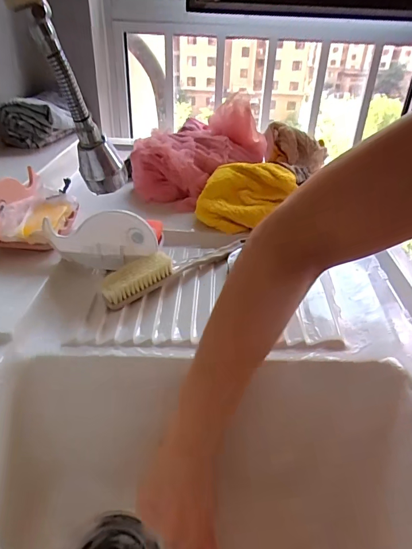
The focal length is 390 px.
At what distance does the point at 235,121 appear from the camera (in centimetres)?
71.7

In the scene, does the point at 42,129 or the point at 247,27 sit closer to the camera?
the point at 42,129

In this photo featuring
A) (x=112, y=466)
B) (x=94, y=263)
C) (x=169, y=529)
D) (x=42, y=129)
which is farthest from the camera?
(x=42, y=129)

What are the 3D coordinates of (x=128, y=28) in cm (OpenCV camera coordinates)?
(-18.7, -59.3, 94.8)

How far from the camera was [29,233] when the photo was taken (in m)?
0.499

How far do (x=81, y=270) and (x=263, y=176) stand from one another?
29.3cm

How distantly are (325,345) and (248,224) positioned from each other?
240 mm

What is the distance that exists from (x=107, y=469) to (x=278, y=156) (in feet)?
2.050

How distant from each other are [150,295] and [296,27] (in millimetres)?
745

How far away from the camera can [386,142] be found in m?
0.256

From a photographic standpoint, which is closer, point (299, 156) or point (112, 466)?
point (112, 466)

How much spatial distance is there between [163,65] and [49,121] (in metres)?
0.549

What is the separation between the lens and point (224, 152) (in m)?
0.676

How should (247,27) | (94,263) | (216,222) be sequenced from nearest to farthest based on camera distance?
1. (94,263)
2. (216,222)
3. (247,27)

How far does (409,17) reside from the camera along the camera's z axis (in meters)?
0.795

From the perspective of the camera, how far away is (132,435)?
0.451 meters

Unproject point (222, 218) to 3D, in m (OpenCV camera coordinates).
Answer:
(0.025, -0.083, 0.587)

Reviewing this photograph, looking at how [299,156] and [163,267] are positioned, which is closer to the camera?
[163,267]

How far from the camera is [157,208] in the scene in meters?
0.667

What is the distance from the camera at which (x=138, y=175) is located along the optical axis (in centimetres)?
67.3

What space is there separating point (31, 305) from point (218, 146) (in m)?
0.411

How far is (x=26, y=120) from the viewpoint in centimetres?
74.5

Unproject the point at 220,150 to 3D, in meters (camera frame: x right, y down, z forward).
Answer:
(0.025, -0.214, 0.677)
